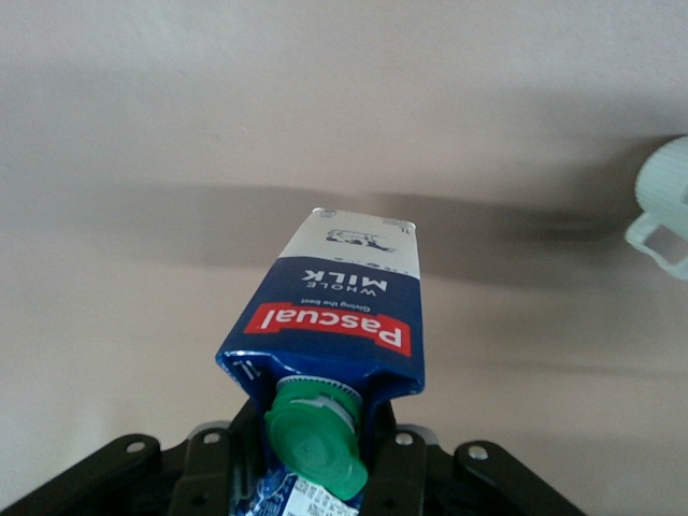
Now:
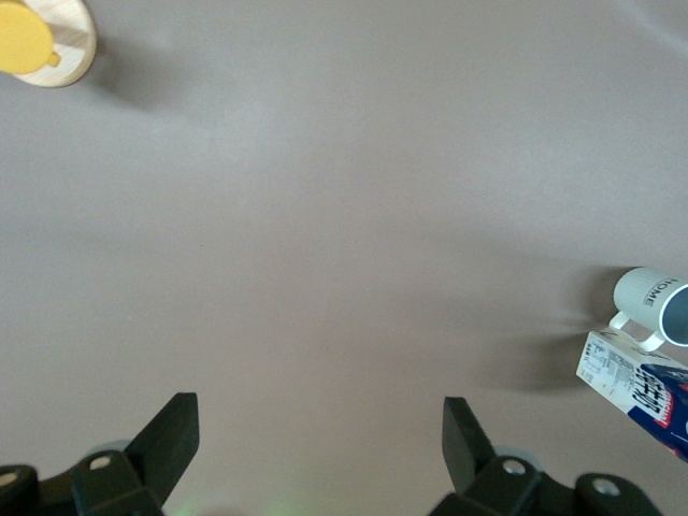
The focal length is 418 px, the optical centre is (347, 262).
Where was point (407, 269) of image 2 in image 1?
[304, 173]
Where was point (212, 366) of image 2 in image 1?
[83, 323]
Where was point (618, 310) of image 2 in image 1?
[643, 210]
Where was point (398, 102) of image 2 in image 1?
out of view
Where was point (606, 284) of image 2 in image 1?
[628, 168]
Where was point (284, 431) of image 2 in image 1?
[193, 391]
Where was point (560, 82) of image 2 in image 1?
out of view
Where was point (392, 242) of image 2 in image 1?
[273, 133]
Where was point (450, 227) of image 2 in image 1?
[360, 98]
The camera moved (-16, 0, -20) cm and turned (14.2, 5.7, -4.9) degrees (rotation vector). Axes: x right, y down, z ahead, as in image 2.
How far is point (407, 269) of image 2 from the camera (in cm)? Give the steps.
Same point in image 1: (304, 173)
Lens distortion: small
Corrected for the turn = (304, 173) rotated by (-14.2, -5.7, 4.9) degrees = (266, 272)
Shift in x = 266 - 407 = -141 px
Pixels from centre = 266 - 347 = -81 px
Depth = (focal length × move right - pixels from centre × move ahead) / shift = (418 × (-16) - (-81) × (-20)) / (-141) = (-6688 - 1620) / (-141) = -8308 / (-141) = 58.9 cm
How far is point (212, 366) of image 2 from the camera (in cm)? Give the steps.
Same point in image 1: (83, 323)
Lens distortion: small
Corrected for the turn = (83, 323) rotated by (-14.2, -5.7, 4.9) degrees = (-10, 415)
Shift in x = -10 - 212 = -222 px
Pixels from centre = -10 - 347 = -357 px
Depth = (focal length × move right - pixels from centre × move ahead) / shift = (418 × (-16) - (-357) × (-20)) / (-222) = (-6688 - 7140) / (-222) = -13828 / (-222) = 62.3 cm
